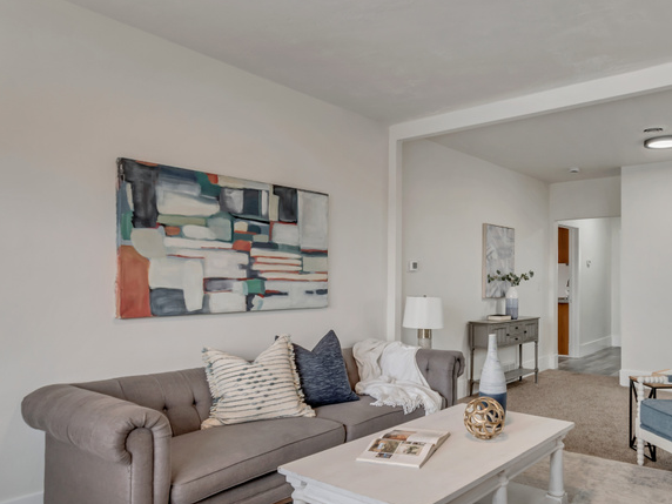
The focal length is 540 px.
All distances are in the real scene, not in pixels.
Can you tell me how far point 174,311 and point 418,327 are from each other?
1.84 meters

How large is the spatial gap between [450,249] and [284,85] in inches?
91.7

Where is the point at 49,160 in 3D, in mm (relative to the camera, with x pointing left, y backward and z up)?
(1328, -2808, 431)

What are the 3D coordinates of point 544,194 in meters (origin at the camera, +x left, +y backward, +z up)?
(-2.70, -6.69, 0.75)

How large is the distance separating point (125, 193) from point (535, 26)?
228 centimetres

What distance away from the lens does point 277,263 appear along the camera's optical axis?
143 inches

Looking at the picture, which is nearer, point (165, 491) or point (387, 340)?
point (165, 491)

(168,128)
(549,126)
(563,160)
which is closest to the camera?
(168,128)

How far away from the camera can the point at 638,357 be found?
5.40 metres

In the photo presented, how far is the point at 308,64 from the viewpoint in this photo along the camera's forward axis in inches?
133

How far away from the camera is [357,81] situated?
3.60 metres

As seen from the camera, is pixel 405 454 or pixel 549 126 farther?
pixel 549 126

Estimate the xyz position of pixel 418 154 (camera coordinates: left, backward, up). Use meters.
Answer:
(-0.77, -4.89, 0.89)

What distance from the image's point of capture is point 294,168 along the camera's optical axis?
3.82 meters

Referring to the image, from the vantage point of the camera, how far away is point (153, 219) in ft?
10.1

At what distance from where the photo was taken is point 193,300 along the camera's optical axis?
10.5 feet

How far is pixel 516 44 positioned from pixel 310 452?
2.42 m

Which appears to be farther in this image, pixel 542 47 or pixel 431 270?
pixel 431 270

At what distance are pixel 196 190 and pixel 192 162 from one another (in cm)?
18

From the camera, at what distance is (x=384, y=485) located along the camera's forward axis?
193 cm

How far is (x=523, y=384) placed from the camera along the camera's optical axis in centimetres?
559

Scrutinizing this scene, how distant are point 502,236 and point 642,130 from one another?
75.7 inches

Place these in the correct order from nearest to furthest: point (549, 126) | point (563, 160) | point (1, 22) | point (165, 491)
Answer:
point (165, 491) < point (1, 22) < point (549, 126) < point (563, 160)
